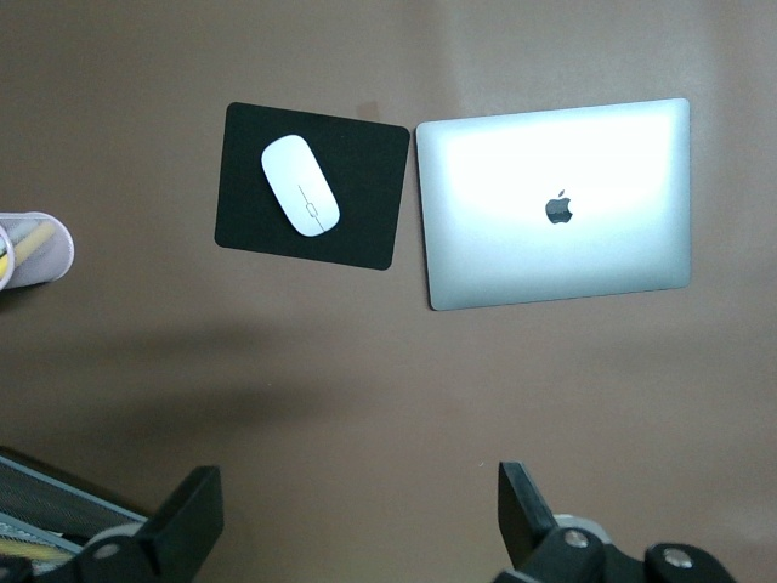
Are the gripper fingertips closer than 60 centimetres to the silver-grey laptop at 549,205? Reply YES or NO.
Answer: YES
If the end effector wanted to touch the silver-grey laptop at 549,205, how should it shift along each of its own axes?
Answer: 18.6 centimetres right, 13.2 centimetres up, 37.7 centimetres forward
